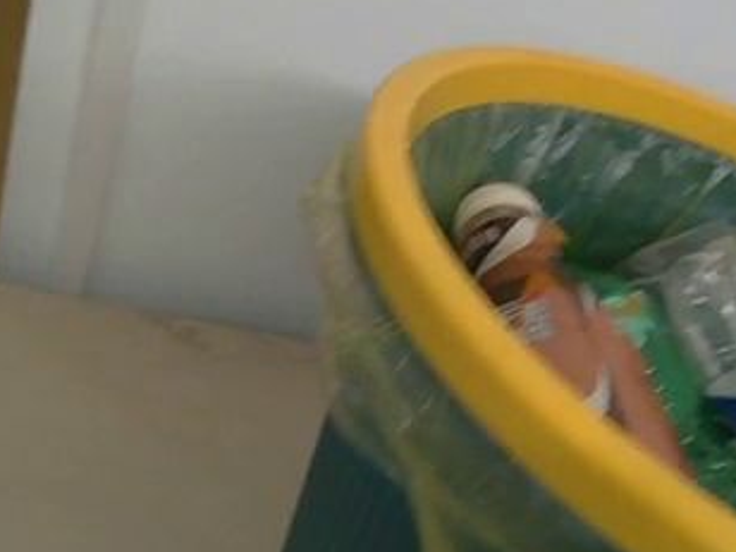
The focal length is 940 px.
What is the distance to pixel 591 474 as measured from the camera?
179 millimetres

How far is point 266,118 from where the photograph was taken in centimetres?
59.1

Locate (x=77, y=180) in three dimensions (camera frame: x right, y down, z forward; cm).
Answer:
(-18.8, -6.2, 60.0)

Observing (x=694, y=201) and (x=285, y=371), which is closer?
(x=694, y=201)

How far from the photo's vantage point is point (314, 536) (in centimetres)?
32.2

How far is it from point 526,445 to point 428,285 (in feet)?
0.135

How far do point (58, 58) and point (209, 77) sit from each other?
90 mm

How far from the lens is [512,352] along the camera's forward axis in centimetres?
19.2

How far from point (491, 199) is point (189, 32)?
285 mm

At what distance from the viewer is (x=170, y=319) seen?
0.638m

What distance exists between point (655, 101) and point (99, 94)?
342mm

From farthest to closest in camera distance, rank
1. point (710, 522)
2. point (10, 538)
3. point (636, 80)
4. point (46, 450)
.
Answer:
point (46, 450)
point (10, 538)
point (636, 80)
point (710, 522)

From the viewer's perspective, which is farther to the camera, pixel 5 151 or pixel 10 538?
pixel 5 151

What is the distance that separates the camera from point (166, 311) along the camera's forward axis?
66.9cm

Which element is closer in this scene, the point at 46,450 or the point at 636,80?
the point at 636,80

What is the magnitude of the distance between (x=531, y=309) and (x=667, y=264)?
10.0 centimetres

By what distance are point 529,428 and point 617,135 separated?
0.229 metres

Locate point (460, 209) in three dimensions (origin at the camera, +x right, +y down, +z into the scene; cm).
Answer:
(3.4, -2.5, 35.0)

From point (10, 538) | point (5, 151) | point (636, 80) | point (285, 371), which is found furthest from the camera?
point (285, 371)

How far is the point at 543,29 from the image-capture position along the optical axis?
567mm

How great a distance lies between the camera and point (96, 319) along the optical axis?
613 mm

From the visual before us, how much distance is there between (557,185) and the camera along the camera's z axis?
1.257 feet

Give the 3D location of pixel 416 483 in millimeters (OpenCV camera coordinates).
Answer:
(11, 47, 211)
